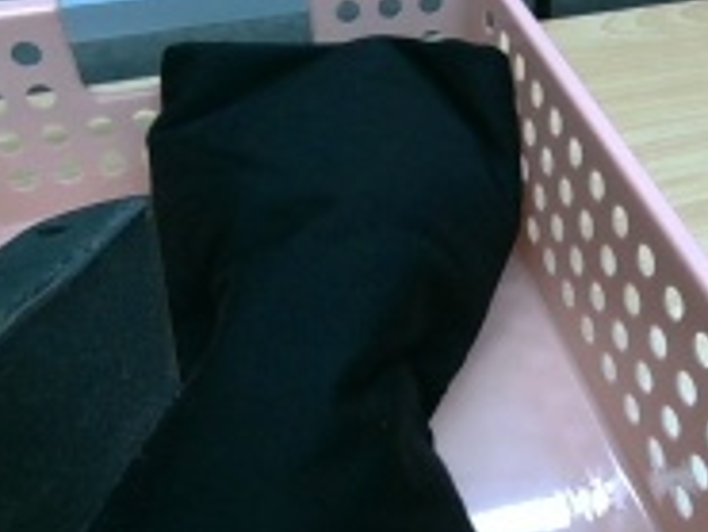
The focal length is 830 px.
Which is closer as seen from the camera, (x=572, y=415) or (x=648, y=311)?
(x=648, y=311)

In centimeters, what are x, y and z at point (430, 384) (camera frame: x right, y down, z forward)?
(2.2, 3.3, 23.6)

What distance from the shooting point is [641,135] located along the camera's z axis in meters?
0.35

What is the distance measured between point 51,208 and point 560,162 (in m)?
0.19

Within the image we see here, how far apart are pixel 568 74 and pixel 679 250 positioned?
74mm

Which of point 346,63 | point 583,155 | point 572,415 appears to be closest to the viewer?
point 583,155

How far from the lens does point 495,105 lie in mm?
269

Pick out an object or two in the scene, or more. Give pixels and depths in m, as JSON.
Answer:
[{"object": "pink basket", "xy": [679, 357], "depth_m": 0.199}, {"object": "grey label strip", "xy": [185, 13], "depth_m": 0.286}]

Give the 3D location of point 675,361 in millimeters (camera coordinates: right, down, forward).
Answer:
(81, 24, 201)

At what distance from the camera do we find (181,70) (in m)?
0.29

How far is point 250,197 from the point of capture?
0.761 feet

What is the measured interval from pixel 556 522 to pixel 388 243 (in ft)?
0.31

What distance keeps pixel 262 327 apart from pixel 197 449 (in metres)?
0.03

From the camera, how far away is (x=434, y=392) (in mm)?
240

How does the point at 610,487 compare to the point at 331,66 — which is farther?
the point at 331,66

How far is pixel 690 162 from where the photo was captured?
0.33m

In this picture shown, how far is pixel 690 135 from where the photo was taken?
1.132 feet

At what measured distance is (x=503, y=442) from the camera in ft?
0.82
